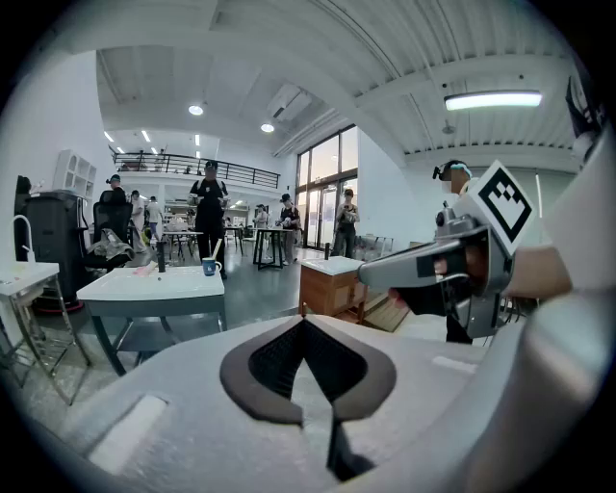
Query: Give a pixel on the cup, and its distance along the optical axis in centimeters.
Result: (210, 266), 70 centimeters
